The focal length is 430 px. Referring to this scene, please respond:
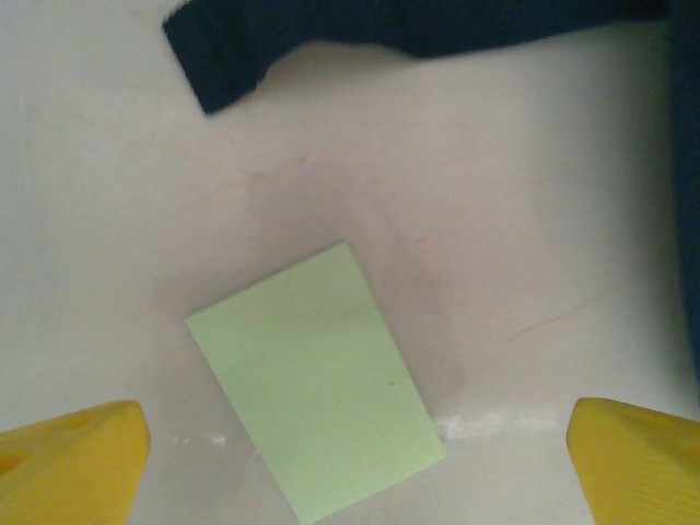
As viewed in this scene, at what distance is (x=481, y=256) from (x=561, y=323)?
0.120 ft

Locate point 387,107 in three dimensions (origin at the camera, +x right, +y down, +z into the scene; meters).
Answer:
(0.011, -0.044, 0.123)

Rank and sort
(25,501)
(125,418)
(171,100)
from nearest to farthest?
(25,501) < (125,418) < (171,100)

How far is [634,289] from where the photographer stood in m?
0.141

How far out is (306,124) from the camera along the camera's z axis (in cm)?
12.2

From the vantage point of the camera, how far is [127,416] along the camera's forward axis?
0.285ft

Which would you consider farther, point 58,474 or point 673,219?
point 673,219

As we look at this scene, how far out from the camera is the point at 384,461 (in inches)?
5.51

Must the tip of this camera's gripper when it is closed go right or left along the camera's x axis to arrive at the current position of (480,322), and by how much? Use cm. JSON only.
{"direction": "right", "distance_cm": 4.0}

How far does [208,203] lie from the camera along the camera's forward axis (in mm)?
122

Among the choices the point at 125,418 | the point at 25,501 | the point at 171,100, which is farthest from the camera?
the point at 171,100

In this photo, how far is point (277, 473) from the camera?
136 millimetres

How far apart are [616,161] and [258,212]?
111 mm

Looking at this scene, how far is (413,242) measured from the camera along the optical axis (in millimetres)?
130

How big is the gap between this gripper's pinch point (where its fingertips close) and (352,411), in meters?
0.044

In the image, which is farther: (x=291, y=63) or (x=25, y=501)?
(x=291, y=63)

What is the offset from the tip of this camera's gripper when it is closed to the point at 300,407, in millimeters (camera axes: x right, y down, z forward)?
(-17, 11, 40)

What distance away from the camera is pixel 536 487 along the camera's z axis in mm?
149

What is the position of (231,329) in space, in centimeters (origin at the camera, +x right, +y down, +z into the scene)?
(-3.5, 2.0, 12.8)

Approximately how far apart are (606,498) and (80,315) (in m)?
0.136

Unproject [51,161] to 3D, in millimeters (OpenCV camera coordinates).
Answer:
(-81, -27, 116)

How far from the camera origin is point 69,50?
11.2 cm

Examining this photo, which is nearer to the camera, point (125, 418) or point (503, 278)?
point (125, 418)

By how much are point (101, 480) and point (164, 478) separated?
0.200ft

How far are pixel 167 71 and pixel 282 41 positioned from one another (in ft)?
0.109

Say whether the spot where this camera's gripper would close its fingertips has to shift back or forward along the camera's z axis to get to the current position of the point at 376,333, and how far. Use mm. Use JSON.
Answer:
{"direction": "forward", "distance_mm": 40}

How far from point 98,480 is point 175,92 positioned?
95 mm
